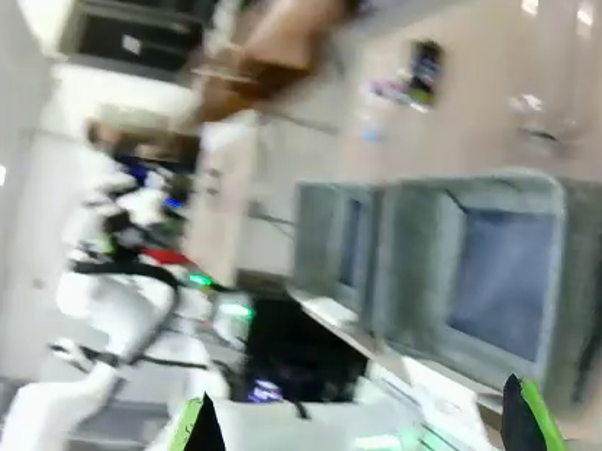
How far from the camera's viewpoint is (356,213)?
958 mm

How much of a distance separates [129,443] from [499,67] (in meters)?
5.759

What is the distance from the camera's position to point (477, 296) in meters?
0.629

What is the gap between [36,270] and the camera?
203.97 inches

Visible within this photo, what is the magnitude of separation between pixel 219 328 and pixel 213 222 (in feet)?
1.657

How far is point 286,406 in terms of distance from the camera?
3.158 feet

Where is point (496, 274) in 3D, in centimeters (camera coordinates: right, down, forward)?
(23.5, 5.7, 60.5)

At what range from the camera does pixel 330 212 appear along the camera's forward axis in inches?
39.22

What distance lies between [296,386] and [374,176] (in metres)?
1.731

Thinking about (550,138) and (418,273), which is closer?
(550,138)

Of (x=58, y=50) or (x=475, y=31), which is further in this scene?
(x=58, y=50)

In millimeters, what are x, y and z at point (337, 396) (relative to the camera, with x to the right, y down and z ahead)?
(173, 842, 2516)

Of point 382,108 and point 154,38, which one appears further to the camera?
point 154,38

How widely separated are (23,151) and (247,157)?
387.5 centimetres

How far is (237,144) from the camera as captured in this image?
2.216 m

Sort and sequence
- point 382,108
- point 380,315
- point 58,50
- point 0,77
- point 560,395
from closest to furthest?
point 560,395, point 380,315, point 382,108, point 0,77, point 58,50

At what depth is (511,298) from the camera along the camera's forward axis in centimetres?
57.4

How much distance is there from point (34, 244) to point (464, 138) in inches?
209.84

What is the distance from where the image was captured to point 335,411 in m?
0.975

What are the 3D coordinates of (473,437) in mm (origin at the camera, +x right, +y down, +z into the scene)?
(185, 227, 518)

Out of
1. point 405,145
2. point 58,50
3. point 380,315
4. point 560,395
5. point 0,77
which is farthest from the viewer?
point 58,50

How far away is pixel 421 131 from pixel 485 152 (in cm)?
18.1

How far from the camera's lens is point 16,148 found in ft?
15.367
